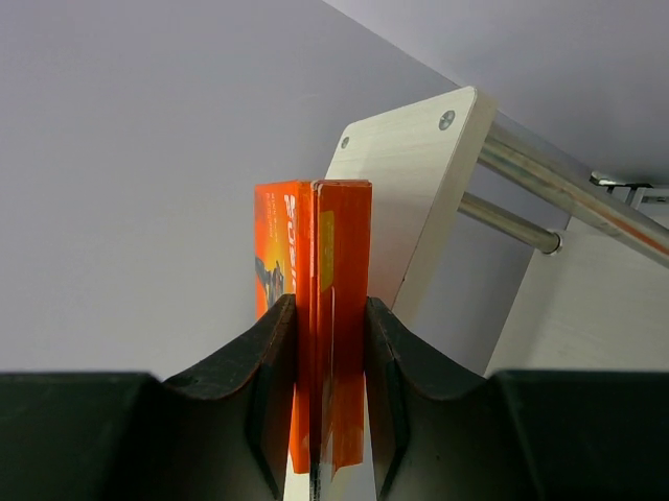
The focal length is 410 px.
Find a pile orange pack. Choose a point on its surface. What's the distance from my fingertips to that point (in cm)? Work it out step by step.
Where the fingertips would meet: at (324, 300), depth ~ 14.9 cm
Pile orange pack: at (312, 223), depth ~ 12.0 cm
Ahead = object depth - fingertip depth = 12.0 - 14.9 = -2.9 cm
Right of the fingertips ~ -0.3 cm
Down from the fingertips ~ -2.6 cm
Total distance = sqrt(ahead**2 + right**2 + down**2) = sqrt((-2.9)**2 + (-0.3)**2 + (-2.6)**2) = 3.9 cm
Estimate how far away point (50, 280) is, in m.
0.37
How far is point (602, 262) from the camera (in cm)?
42.1
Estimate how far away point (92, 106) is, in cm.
36.3
